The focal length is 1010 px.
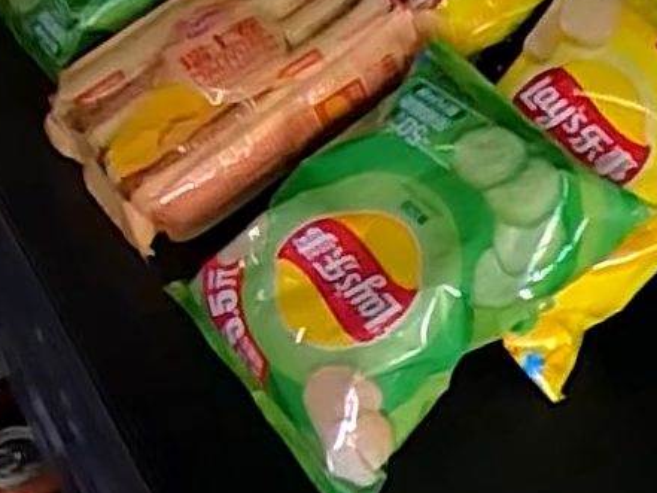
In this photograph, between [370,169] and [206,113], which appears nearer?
[370,169]

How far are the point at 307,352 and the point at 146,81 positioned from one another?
21.6 cm

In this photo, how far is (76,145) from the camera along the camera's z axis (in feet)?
2.076

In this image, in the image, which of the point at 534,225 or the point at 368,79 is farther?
the point at 368,79

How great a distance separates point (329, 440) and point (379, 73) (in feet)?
0.707

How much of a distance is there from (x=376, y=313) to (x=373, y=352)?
19 millimetres

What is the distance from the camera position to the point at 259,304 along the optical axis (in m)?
0.518

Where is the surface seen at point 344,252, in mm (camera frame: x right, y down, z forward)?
(8, 3, 513)

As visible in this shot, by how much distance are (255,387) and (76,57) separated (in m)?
0.270

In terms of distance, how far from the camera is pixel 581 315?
1.819ft

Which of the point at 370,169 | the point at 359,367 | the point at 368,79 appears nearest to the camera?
the point at 359,367

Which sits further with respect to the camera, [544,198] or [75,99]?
[75,99]

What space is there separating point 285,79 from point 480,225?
15.9 cm

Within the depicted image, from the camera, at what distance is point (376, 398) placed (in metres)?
0.482

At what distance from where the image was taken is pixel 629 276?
535 millimetres

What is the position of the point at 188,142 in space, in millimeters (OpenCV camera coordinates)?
(-80, -60, 576)

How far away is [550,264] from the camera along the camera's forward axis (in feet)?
1.616

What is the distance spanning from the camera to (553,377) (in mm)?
559

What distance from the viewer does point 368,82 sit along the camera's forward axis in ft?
1.904

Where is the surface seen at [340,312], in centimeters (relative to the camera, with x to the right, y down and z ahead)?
(0.6, 3.2, 49.6)

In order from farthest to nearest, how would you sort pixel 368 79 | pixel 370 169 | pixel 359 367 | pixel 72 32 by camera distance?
1. pixel 72 32
2. pixel 368 79
3. pixel 370 169
4. pixel 359 367

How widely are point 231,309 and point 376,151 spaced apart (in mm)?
111

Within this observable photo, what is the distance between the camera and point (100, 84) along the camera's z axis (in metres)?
0.618
